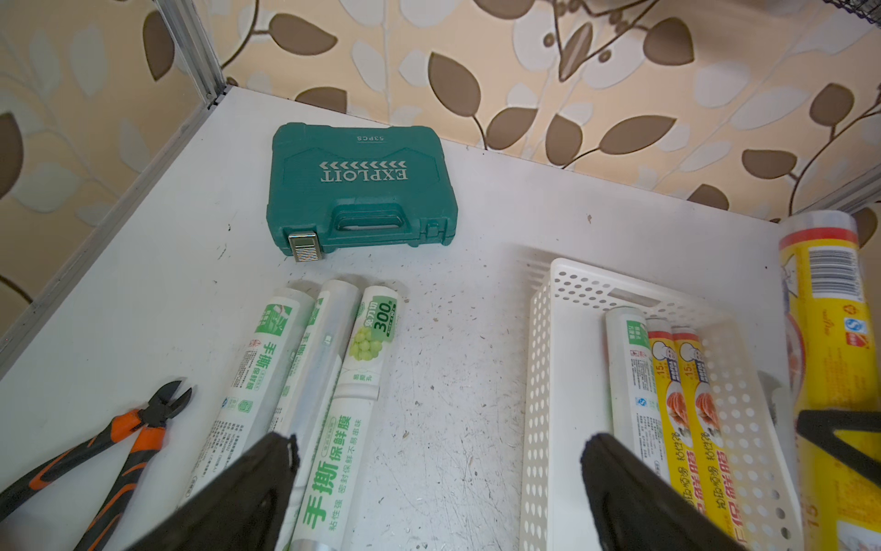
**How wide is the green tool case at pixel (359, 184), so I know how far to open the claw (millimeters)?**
It measures about 239 millimeters.

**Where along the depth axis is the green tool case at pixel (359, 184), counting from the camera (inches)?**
That's 16.3 inches.

